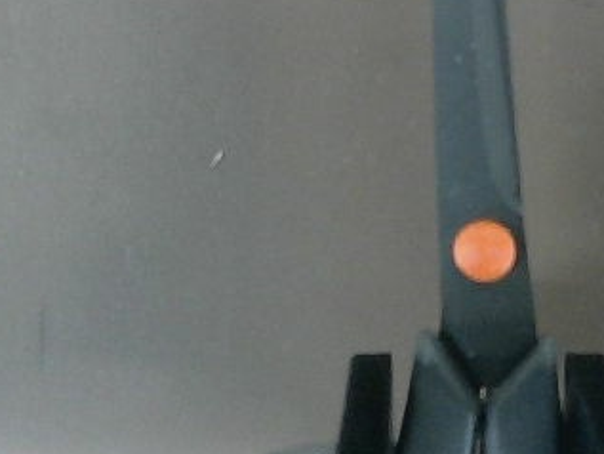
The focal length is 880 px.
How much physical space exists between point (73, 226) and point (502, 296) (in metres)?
0.093

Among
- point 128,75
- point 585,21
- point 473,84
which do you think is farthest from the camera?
point 128,75

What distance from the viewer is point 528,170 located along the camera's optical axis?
0.167m

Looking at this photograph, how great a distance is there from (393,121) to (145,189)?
0.053 m

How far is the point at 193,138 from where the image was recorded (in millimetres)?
180

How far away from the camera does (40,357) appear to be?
19.7 cm

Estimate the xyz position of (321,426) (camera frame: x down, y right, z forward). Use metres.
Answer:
(0.041, 0.004, 0.188)

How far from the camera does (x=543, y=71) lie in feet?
0.534

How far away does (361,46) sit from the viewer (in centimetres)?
16.9

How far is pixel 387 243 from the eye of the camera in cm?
17.6

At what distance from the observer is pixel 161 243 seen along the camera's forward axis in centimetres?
18.6

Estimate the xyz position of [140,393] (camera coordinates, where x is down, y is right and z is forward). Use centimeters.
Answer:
(3.5, -3.3, 19.4)

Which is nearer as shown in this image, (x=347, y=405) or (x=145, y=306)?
(x=347, y=405)

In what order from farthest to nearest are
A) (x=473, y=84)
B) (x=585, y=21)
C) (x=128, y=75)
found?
(x=128, y=75), (x=585, y=21), (x=473, y=84)

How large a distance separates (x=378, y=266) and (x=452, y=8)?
6.0 cm

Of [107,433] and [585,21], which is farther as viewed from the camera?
[107,433]

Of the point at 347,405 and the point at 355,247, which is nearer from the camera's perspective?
the point at 347,405

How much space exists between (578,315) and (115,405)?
0.098 metres

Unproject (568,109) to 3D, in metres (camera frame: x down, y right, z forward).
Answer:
(-0.022, 0.051, 0.163)

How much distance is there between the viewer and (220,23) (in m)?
0.174

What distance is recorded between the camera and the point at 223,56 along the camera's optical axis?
175mm

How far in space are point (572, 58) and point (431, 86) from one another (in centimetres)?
2.8

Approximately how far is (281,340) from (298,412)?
1.6 cm
